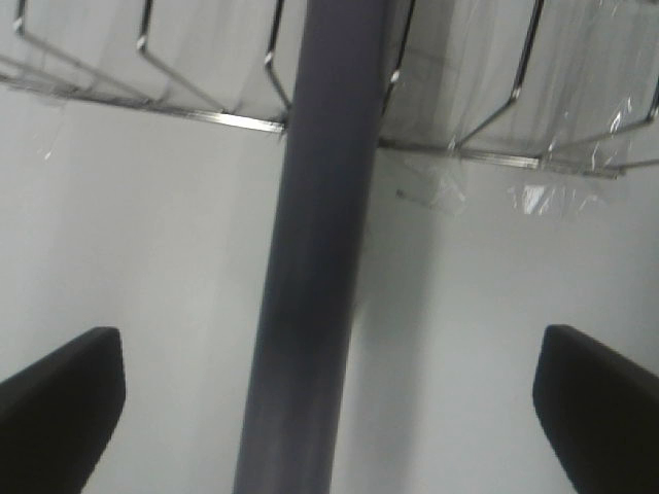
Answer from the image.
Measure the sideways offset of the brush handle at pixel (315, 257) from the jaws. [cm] 0.4 cm left.
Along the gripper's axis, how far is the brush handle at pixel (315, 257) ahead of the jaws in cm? Approx. 4.3 cm.
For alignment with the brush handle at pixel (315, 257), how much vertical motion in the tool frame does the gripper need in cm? 0.8 cm up.
